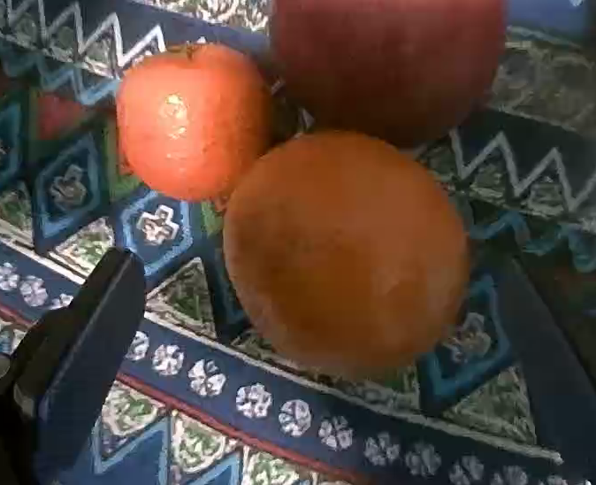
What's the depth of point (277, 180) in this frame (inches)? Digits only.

4.9

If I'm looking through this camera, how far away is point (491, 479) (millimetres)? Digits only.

156

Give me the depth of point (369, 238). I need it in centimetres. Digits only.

11.6

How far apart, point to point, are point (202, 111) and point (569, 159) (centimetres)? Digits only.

11.6

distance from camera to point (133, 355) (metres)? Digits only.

0.180

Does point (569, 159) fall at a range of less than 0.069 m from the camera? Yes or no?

No.

